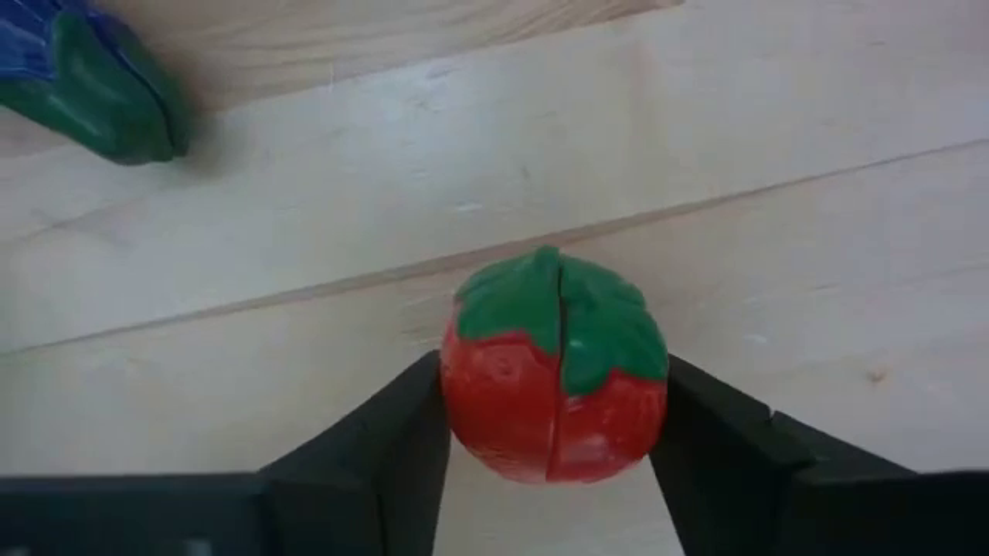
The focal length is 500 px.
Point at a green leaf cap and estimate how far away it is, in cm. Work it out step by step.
Position in the image: (603, 328)
Endpoints: (478, 272), (666, 373)
Size in pixels = sqrt((666 - 478)**2 + (373 - 272)**2) = 213 px
Physical size ~ 3.7 cm
Depth = focal length * physical size / size in pixels = 500 * 3.7 / 213 = 8.7 cm
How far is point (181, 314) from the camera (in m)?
0.118
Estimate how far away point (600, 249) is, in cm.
11.6
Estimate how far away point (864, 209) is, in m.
0.115
